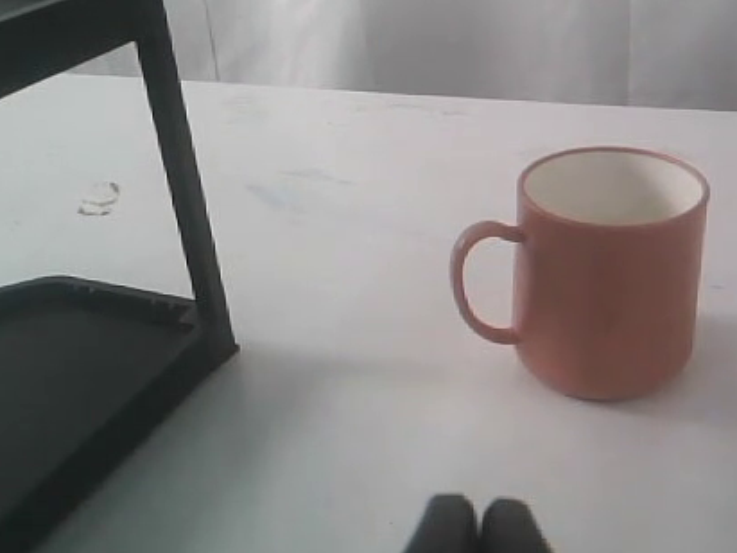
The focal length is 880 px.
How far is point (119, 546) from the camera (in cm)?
33.7
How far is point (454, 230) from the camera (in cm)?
55.7
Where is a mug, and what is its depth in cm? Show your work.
Pixel: (608, 334)
Edge pixels: (453, 256), (699, 283)
Apparent span = sqrt((699 - 453)^2 + (283 - 256)^2) = 247 px
Physical span: about 10.9 cm
Distance from the camera = focal length * physical span / apparent span = 880 * 10.9 / 247 = 38.8 cm
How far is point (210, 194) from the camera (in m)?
0.614
